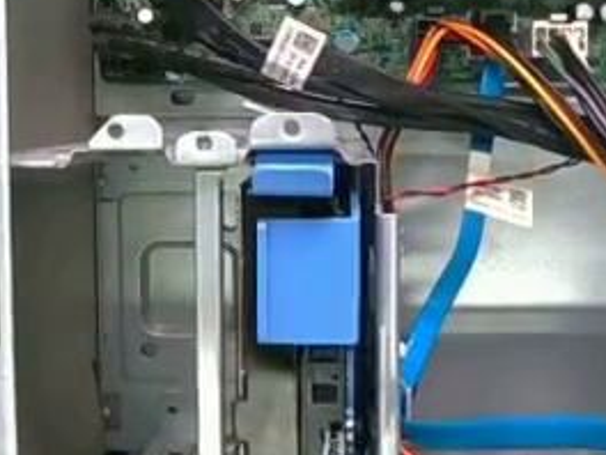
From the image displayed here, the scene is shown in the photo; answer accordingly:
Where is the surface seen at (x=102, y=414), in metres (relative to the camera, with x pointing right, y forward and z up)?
(-0.075, 0.348, -0.069)

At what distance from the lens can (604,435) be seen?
8.52 inches

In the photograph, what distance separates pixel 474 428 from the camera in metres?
0.24

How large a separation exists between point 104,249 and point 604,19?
0.20m

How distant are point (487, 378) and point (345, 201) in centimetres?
18.0

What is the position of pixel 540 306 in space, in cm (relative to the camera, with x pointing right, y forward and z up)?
(9.1, 34.9, -3.0)

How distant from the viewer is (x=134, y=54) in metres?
0.28

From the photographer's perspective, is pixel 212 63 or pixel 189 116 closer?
pixel 212 63

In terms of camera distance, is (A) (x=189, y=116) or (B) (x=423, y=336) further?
(A) (x=189, y=116)

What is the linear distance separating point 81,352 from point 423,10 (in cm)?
16.7

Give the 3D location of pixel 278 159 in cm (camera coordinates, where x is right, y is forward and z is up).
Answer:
(-0.5, 18.7, 1.4)

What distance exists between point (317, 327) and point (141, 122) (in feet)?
0.18

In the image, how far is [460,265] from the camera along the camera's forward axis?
0.28 meters

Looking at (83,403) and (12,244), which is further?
(83,403)

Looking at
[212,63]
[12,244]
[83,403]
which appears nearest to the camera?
[12,244]

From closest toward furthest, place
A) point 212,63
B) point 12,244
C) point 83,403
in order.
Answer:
point 12,244 < point 212,63 < point 83,403

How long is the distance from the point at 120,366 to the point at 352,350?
177mm

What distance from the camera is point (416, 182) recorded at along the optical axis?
289mm

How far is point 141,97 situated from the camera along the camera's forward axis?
33.3cm

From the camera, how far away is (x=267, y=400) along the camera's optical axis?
199 mm

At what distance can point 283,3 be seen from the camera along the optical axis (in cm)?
31.8

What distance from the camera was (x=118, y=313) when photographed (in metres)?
0.35

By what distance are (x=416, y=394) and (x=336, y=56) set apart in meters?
0.15
